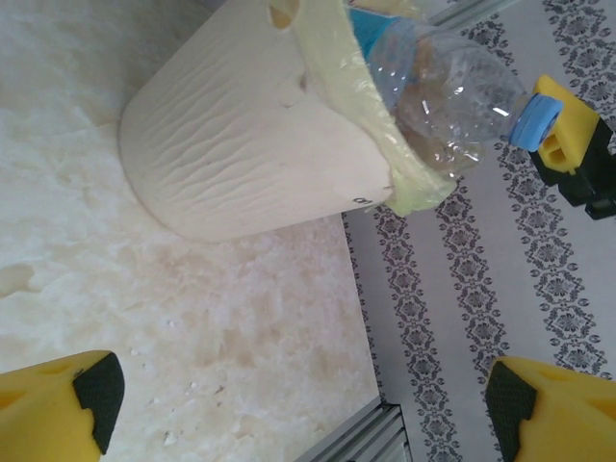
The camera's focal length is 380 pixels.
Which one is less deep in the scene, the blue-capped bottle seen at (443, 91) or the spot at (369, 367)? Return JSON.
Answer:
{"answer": "blue-capped bottle seen at (443, 91)"}
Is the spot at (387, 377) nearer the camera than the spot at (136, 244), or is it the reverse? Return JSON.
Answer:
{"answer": "spot at (136, 244)"}
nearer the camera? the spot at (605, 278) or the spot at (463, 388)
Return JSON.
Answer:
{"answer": "spot at (605, 278)"}
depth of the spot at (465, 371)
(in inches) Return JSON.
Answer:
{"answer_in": 28.4}
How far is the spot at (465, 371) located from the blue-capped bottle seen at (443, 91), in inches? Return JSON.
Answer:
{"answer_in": 25.0}
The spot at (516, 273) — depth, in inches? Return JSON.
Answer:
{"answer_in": 26.6}
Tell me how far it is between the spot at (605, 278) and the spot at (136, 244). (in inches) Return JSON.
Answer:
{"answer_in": 27.5}
